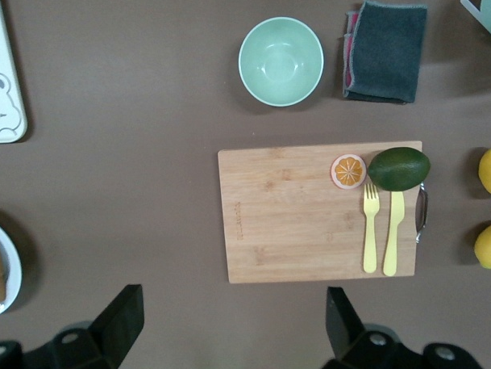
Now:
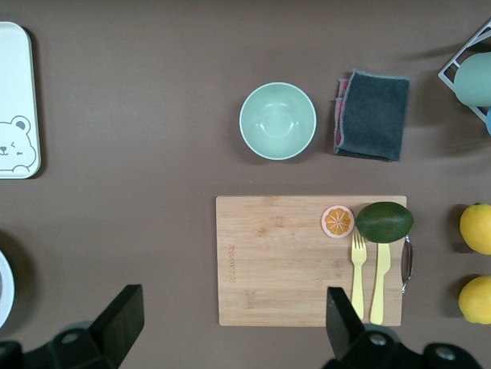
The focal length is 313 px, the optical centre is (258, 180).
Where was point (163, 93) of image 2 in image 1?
[152, 39]
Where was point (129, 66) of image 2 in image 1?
[111, 9]
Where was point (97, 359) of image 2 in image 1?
on the gripper
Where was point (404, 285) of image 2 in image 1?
[418, 234]
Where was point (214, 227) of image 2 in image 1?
[218, 183]
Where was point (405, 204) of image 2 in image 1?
[420, 149]
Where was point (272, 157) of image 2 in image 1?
[276, 103]
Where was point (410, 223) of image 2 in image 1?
[427, 168]
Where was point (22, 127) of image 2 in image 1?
[2, 86]
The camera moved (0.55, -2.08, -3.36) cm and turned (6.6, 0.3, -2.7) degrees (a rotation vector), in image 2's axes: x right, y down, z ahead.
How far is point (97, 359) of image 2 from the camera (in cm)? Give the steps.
In image 1: it moves with the camera, so can't triangulate
Depth by eye ≈ 9.1 cm
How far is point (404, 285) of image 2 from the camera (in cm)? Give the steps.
In image 1: (418, 234)
Lens distortion: small
Corrected for the turn = (418, 234) rotated by (-6.6, -0.3, 2.7) degrees = (417, 280)
Disparity in x = 417 − 404 = 13 px
Pixels from centre = 417 − 258 = 159 px
Depth = (focal length × move right − pixels from centre × move ahead) / disparity = (313 × 0.55 − 159 × (-3.36)) / 13 = (172.15 − (-534.24)) / 13 = 706.39 / 13 = 54.3 cm
